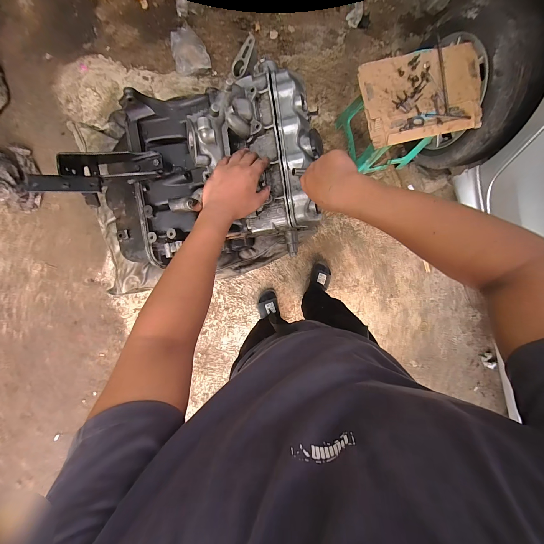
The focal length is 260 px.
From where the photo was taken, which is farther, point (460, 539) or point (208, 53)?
point (208, 53)

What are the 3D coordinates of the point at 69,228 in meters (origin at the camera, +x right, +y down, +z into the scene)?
(-0.937, -0.203, 1.185)

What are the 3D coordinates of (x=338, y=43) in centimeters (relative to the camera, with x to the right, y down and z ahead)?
(33.0, -113.2, 127.0)

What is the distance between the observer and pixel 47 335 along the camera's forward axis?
1.182 meters

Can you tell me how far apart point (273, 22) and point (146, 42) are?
61.0 centimetres

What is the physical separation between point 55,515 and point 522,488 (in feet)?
0.932

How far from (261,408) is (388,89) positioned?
1069 millimetres

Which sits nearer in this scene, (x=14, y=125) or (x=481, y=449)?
(x=481, y=449)

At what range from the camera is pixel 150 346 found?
27.8cm

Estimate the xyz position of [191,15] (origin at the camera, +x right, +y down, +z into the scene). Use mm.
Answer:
(-382, -1211, 1212)

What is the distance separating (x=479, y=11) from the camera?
864 mm

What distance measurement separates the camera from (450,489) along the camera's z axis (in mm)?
148

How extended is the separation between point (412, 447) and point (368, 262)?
1.289m

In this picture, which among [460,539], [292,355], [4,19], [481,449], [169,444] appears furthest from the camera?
[4,19]

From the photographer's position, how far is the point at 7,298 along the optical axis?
1.158 metres

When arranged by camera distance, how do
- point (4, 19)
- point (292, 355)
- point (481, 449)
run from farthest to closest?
point (4, 19)
point (292, 355)
point (481, 449)

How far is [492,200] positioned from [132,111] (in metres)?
1.193

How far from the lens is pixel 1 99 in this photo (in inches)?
43.73

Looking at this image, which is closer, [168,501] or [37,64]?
[168,501]

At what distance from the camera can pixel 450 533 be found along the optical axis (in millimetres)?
132

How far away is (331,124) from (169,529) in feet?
5.074

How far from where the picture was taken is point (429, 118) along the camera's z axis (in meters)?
0.894

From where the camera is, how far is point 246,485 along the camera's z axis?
0.557 feet
